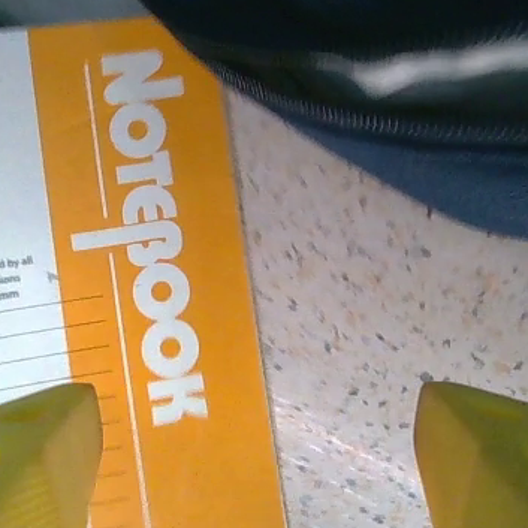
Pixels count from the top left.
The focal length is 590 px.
Prompt: Suppose the book seen at x=5, y=204 gets flicked horizontally so it crosses the whole picture before leaving. Does it go left or right?
Response: Right

Prompt: If this photo were mirrored side-to-side, on which side of centre would the book seen at x=5, y=204 be: right or left?
Response: Right

